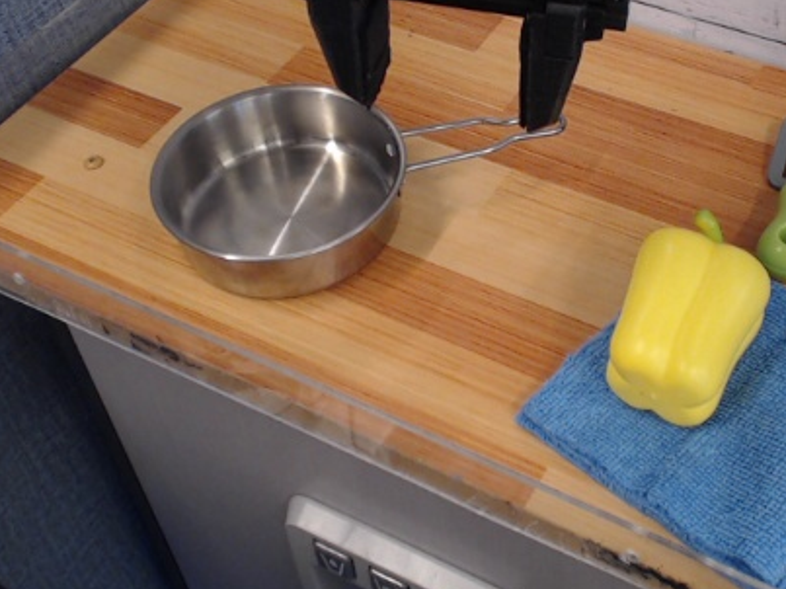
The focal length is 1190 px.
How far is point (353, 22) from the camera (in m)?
0.335
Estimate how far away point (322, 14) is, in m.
0.336
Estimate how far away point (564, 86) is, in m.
0.338
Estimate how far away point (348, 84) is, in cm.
35.6
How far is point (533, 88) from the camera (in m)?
0.341
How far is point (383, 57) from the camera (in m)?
0.374
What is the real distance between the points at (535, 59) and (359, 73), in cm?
5.5
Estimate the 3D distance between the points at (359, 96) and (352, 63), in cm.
1.4
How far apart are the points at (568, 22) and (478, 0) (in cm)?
2.9
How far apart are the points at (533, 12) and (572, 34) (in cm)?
1.2
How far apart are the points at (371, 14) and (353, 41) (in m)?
0.015
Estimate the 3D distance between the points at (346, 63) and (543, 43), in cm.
6.1
